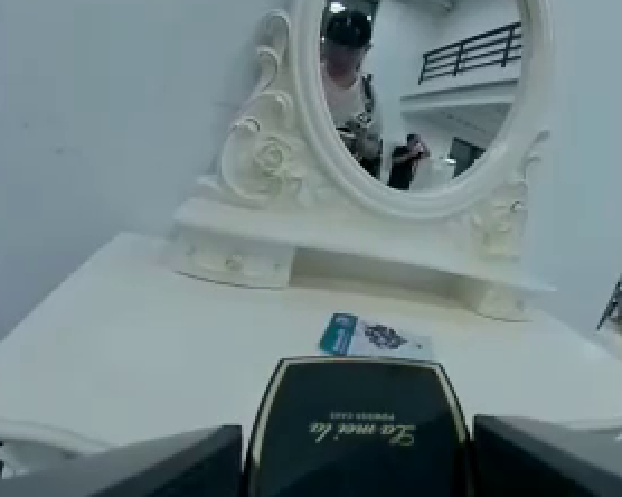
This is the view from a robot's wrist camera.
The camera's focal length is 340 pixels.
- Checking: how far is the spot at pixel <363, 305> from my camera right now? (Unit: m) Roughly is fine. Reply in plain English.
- The camera's distance to the spot at pixel <363, 305> comes out to 0.54 m.
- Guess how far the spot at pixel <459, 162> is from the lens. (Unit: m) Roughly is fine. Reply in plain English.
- The camera sees the spot at pixel <459, 162> at a depth of 0.65 m.
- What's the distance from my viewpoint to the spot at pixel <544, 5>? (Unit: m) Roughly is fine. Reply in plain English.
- The camera sees the spot at pixel <544, 5> at a depth of 0.52 m.
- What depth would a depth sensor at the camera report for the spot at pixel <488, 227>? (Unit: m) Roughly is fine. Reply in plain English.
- The camera's distance to the spot at pixel <488, 227> comes out to 0.67 m.
